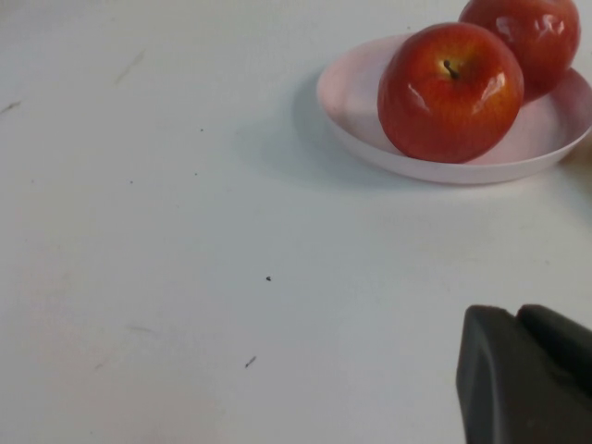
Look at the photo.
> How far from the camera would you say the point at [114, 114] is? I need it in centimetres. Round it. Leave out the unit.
44
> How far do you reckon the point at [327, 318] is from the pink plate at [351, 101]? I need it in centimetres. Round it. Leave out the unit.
20
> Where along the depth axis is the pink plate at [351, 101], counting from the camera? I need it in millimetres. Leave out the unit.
417
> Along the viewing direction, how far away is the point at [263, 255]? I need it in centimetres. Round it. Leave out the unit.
31
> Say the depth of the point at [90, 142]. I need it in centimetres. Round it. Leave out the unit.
41
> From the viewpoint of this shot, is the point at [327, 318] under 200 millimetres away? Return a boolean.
False
